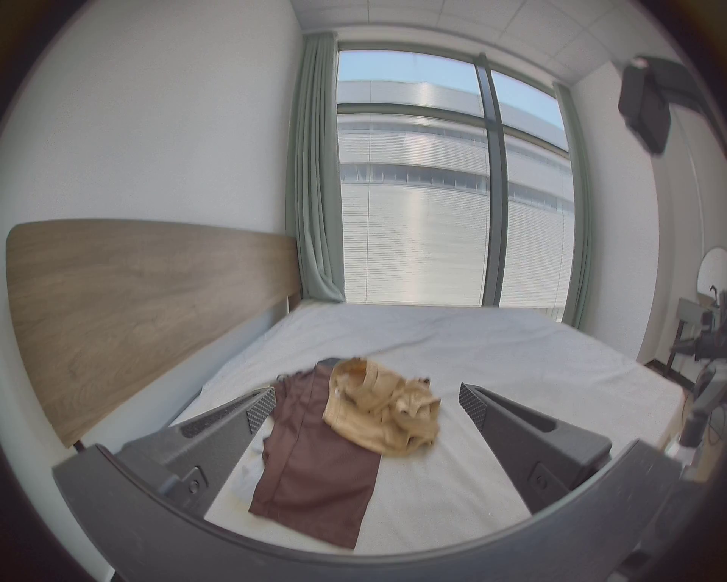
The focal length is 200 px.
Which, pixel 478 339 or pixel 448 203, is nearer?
pixel 478 339

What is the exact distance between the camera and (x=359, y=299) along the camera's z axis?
1.560m

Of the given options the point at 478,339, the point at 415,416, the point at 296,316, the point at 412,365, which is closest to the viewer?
the point at 415,416

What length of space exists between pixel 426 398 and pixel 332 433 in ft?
0.817

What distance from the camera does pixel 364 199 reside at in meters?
1.421

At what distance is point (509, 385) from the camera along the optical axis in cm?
51.9

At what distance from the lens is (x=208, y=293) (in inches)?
21.79

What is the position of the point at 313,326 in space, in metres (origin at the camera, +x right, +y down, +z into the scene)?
(-0.254, 0.179, 0.986)

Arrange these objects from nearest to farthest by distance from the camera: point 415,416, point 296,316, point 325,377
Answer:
1. point 415,416
2. point 325,377
3. point 296,316

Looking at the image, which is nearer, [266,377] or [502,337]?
[266,377]

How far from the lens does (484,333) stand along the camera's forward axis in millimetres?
940

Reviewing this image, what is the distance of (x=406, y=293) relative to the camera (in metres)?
1.588

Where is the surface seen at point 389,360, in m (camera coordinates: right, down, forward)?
(0.102, 0.256, 0.708)

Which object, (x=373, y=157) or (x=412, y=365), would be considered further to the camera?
(x=373, y=157)

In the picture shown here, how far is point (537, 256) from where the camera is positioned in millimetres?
1383

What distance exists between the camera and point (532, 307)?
1475 millimetres

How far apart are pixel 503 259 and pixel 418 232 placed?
75.5cm

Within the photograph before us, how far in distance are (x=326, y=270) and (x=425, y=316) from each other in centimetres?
75.1

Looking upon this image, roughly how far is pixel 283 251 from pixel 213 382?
2.819 ft

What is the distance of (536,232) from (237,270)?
2202 millimetres

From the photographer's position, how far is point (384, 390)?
1.398 feet

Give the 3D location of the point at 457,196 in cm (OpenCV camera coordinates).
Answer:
(77.6, -78.8, 141.6)

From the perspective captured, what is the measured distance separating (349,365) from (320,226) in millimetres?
1058
